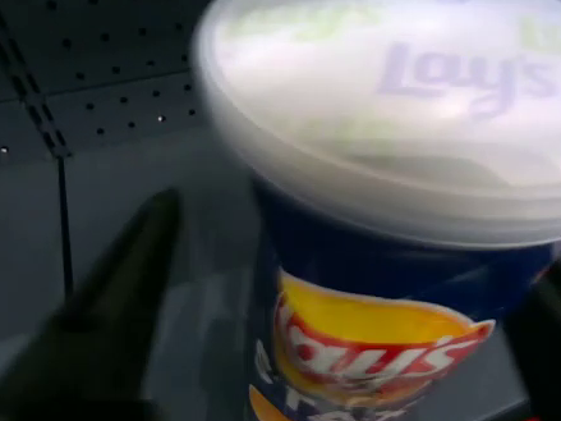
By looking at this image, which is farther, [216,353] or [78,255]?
[78,255]

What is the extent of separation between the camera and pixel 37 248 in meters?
0.290

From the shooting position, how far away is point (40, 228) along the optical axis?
30.0cm

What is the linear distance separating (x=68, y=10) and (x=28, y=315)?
0.194m

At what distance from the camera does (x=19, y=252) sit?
28.7 cm

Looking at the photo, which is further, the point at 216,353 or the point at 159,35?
the point at 159,35

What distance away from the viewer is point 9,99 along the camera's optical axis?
30.7 cm

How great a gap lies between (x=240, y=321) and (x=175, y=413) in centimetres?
6.1

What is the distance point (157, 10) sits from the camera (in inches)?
11.51

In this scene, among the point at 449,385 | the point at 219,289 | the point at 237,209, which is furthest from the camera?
the point at 237,209

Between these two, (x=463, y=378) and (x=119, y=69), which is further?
(x=119, y=69)

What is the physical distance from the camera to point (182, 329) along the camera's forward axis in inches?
9.89

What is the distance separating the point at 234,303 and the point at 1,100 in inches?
8.77

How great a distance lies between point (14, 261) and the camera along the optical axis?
11.12 inches

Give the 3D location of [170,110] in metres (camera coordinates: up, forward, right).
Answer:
(0.082, 0.353, -0.091)

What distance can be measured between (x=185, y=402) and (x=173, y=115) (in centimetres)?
23.0

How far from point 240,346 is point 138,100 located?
21.1 cm

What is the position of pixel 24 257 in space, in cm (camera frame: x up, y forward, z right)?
(-3.2, 28.4, -17.1)

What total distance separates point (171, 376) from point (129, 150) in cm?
19.8

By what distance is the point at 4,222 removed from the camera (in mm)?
304

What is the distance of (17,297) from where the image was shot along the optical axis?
26.5 cm

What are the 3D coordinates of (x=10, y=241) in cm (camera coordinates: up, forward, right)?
(-2.1, 29.3, -18.6)

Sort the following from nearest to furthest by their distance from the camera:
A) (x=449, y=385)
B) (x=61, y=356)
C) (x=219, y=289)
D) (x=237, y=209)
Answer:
(x=61, y=356) < (x=449, y=385) < (x=219, y=289) < (x=237, y=209)
